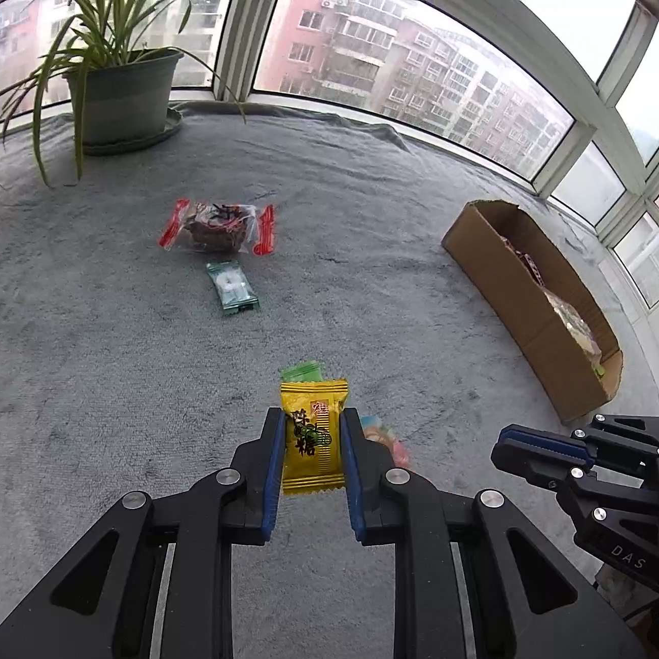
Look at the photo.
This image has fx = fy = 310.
Distance of the small teal packet at (233, 288) relative to the red-ended packet at (217, 228)?
A. 0.09 meters
B. 0.16 meters
C. 0.02 meters
D. 0.05 meters
D.
Could you tell me whether the small teal packet at (233, 288) would fit into a gap 0.013 meters wide?
A. Yes
B. No
B.
